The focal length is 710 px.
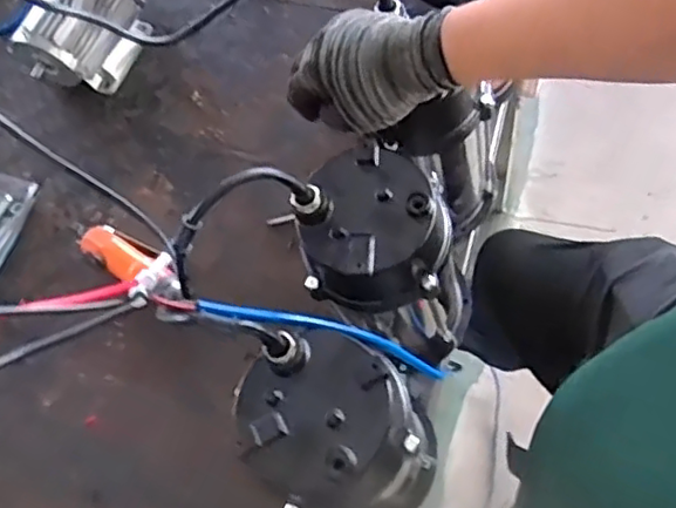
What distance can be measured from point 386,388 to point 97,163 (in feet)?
1.88

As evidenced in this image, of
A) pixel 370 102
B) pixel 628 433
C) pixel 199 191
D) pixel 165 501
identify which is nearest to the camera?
pixel 628 433

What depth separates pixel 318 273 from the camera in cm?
57.6

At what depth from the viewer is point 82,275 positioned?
865mm

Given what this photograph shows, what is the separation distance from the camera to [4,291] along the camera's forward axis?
838 mm

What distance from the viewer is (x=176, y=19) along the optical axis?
974mm

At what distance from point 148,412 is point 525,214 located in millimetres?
1096

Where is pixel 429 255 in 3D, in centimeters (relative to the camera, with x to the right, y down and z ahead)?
(7.3, 0.0, 55.4)

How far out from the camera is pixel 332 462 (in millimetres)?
480

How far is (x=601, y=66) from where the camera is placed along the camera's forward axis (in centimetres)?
46.1

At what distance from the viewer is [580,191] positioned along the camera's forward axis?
1645mm

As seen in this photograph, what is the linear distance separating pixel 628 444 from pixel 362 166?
0.28 meters

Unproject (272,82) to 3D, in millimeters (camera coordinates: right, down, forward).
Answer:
(-85, -228, 928)

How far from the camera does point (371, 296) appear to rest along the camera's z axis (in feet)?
1.87

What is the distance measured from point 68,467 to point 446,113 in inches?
21.22

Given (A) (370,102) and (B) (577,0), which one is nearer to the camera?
(B) (577,0)

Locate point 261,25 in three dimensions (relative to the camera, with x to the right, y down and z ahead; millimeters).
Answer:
(-104, -319, 970)

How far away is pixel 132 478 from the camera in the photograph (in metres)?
0.77

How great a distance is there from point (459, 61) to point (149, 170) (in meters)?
0.51

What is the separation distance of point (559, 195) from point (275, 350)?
1.31 metres

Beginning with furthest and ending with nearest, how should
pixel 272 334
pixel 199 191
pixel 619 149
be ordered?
1. pixel 619 149
2. pixel 199 191
3. pixel 272 334

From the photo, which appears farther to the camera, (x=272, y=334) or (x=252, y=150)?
(x=252, y=150)

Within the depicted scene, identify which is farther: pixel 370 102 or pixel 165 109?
pixel 165 109
